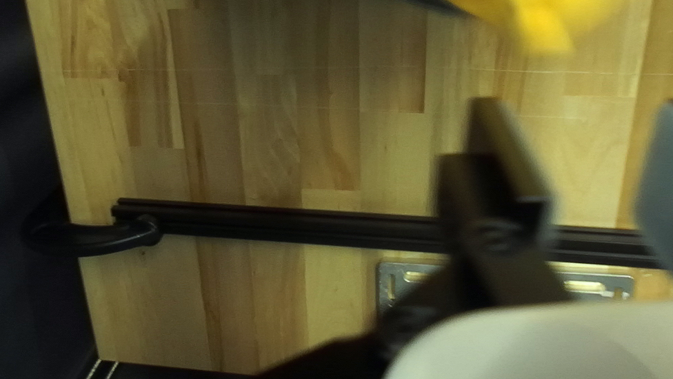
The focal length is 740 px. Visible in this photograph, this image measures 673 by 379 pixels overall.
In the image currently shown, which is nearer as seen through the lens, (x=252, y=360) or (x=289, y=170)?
(x=289, y=170)

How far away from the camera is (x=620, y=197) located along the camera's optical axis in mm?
525

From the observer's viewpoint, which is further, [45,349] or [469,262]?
[45,349]

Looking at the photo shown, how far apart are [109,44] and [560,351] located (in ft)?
1.65

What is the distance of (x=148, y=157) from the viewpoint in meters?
0.56

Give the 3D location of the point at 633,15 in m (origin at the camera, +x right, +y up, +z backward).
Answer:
(0.185, 0.109, -0.467)

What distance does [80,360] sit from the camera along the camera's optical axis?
897mm

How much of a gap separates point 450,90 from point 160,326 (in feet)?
1.09

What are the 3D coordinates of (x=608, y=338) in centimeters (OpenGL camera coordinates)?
(2.7, -1.5, -7.7)

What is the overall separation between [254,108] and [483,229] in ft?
1.41

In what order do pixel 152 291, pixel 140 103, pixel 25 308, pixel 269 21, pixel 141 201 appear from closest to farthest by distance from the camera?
pixel 269 21, pixel 140 103, pixel 141 201, pixel 152 291, pixel 25 308

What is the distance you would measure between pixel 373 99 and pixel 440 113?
0.05 m

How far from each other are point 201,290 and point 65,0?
25.9 cm

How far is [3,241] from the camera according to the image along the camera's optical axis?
2.232ft

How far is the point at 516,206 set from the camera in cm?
11.8

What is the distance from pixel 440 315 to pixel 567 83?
42.3 cm

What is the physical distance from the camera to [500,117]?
0.455 ft

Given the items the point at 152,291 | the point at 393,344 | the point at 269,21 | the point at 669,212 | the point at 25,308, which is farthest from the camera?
the point at 25,308

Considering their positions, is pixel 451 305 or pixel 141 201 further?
pixel 141 201

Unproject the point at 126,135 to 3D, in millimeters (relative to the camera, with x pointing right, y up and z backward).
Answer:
(-164, 42, -557)

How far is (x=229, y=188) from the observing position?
0.56 meters

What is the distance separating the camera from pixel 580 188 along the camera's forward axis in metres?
0.53

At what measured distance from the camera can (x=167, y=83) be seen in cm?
53.1
